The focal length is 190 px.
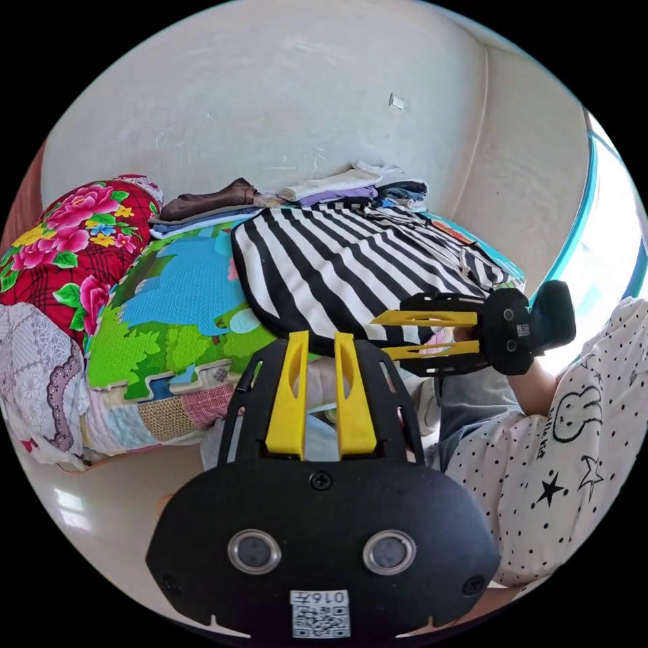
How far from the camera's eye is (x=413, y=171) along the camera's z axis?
4.298ft

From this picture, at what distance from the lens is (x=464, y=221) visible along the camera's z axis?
6.047 ft

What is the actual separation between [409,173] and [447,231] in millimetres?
1015

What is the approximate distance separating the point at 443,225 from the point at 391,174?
550 mm

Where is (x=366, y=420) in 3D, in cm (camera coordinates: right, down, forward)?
(1.6, 3.5, 6.9)

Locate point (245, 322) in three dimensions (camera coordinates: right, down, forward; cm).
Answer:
(-15.7, -1.9, 34.8)

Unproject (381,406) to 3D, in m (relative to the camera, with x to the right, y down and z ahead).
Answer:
(0.023, 0.031, 0.074)

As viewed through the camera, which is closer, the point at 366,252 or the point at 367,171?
the point at 366,252

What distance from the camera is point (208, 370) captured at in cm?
29.6

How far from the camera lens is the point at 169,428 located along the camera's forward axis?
0.258 metres

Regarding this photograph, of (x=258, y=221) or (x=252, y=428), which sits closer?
(x=252, y=428)

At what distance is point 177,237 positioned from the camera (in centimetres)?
59.7

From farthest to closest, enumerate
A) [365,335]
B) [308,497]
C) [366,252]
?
[366,252]
[365,335]
[308,497]

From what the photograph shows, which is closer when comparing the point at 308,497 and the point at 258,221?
the point at 308,497

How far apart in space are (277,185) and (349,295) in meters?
1.225

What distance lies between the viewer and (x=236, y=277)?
1.417 feet

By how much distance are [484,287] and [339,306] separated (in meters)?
0.532

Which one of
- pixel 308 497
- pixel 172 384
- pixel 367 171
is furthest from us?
pixel 367 171

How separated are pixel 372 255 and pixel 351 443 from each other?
581mm

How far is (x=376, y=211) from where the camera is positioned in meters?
0.904

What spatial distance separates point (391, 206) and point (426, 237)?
1.546ft

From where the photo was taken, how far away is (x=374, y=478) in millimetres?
46

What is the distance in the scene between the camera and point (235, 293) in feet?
1.289
